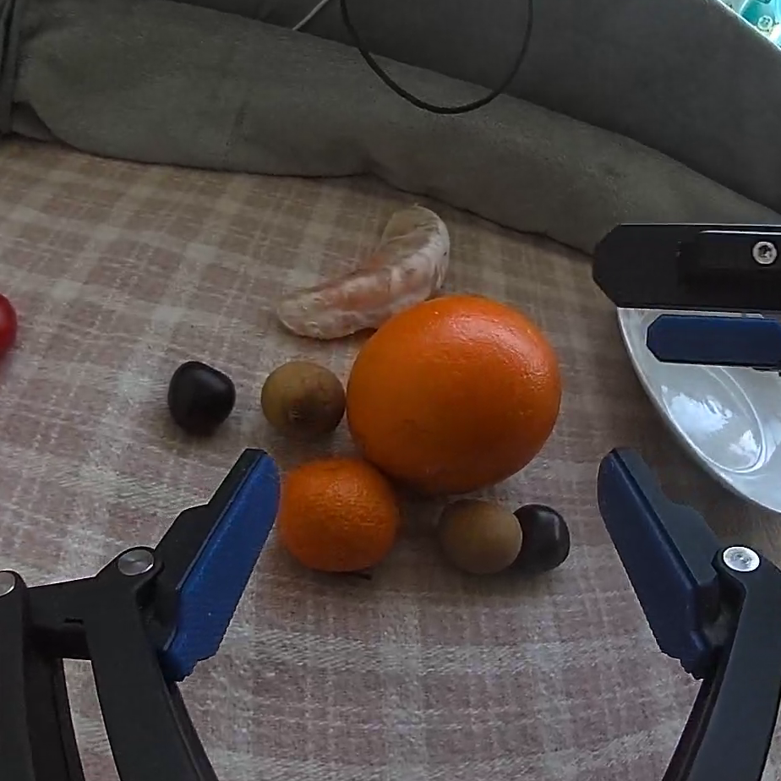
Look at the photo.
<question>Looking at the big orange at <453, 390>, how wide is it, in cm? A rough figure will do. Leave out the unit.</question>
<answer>7</answer>
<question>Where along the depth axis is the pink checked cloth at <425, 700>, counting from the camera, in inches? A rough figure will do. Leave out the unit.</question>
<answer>5</answer>
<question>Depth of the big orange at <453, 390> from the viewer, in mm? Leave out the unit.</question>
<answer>145</answer>
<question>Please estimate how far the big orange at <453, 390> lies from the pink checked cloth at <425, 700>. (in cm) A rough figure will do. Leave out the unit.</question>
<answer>10</answer>
